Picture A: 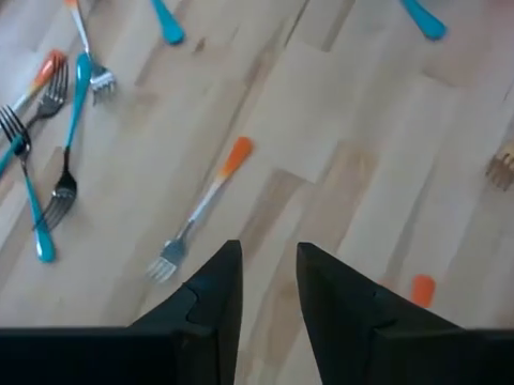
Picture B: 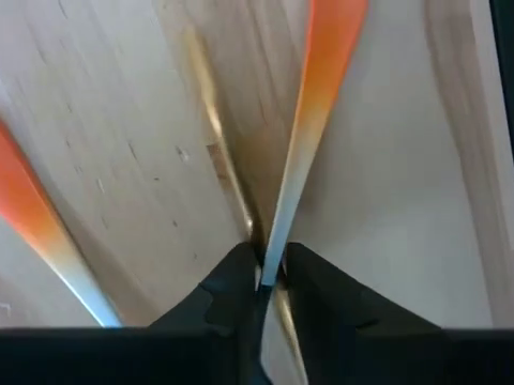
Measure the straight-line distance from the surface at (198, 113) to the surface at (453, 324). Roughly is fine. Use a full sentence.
The 3D distance between the surface at (198, 113) and the surface at (453, 324) comes to 5 inches.
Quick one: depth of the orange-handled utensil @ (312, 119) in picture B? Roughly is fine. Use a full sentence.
Measured from the camera, the orange-handled utensil @ (312, 119) in picture B is 4 inches away.
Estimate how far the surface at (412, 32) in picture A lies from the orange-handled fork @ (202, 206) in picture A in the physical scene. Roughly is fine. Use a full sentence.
A string stretched from the orange-handled fork @ (202, 206) in picture A to the surface at (412, 32) in picture A would measure 11 inches.
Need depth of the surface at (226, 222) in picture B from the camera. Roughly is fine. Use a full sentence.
From where the picture was taken, the surface at (226, 222) in picture B is about 4 inches away.
